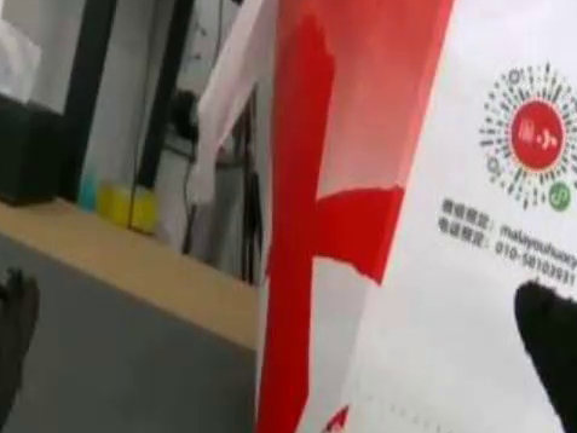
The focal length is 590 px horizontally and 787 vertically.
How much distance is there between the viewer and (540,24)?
0.251m

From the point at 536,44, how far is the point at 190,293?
48.6 cm

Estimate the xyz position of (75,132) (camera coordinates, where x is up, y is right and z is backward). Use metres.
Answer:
(0.112, -0.378, -1.016)

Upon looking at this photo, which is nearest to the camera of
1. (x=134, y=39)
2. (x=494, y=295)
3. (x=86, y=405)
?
(x=494, y=295)

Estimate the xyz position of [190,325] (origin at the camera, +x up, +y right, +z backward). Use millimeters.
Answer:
(-83, -100, -579)

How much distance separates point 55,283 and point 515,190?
41.8cm

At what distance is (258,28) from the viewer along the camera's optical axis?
1.068 ft

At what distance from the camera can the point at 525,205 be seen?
0.821ft

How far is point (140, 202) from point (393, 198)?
3.163ft

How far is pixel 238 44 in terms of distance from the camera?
32.7cm

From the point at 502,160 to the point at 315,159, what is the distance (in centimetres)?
7.7

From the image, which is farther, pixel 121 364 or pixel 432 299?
pixel 121 364

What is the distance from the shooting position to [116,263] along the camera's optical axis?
656mm

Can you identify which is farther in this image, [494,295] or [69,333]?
[69,333]

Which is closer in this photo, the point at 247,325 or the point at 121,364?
the point at 121,364

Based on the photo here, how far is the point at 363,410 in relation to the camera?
25.2cm

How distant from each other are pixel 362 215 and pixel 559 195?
8.0 cm

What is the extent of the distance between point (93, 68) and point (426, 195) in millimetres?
886

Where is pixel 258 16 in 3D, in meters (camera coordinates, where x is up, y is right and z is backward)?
(0.080, -0.017, -0.322)

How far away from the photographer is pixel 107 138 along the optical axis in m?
1.257

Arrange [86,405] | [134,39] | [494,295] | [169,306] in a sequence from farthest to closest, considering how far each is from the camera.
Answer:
[134,39] > [169,306] > [86,405] > [494,295]

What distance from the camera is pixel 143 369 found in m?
0.450

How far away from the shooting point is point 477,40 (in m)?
0.252
